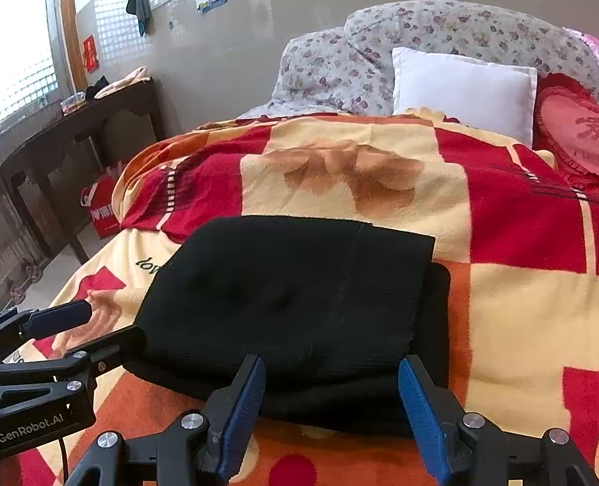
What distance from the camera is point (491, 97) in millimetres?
571

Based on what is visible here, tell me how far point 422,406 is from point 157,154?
0.697 meters

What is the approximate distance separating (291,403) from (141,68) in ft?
6.388

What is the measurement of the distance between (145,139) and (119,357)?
193.6 cm

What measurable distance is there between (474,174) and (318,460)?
0.275 metres

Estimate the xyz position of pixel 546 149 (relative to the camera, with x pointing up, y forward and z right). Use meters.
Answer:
(0.276, 0.561, 0.622)

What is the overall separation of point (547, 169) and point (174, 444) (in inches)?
19.48

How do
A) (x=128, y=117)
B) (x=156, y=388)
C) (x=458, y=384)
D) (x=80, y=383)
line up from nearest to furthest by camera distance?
(x=80, y=383)
(x=458, y=384)
(x=156, y=388)
(x=128, y=117)

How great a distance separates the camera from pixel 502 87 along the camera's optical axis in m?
0.565

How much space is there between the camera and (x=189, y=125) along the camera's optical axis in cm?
158.1

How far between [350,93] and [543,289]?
0.791 metres

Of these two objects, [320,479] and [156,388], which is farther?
[156,388]

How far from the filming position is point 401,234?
20.1 cm

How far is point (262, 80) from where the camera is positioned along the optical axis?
1.261 m

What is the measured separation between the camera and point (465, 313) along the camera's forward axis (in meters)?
0.202

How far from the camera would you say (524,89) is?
555 mm

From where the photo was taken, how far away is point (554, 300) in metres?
0.185

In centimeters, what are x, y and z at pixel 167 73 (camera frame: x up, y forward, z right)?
(99.6, 141.9, -76.5)

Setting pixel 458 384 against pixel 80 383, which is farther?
pixel 458 384

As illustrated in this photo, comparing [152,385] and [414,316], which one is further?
[152,385]

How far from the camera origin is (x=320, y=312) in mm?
175

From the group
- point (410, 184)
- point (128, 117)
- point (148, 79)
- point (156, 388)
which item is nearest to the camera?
point (156, 388)

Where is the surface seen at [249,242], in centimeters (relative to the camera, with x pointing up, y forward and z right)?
(0.1, 22.1, -3.7)
